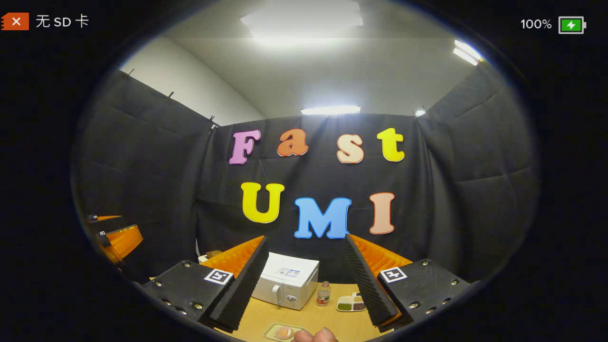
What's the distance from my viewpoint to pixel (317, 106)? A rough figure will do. ~101 in
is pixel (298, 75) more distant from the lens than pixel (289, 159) yes
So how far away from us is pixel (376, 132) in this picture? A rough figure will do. ~36 in
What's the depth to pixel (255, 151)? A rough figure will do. ~42 in
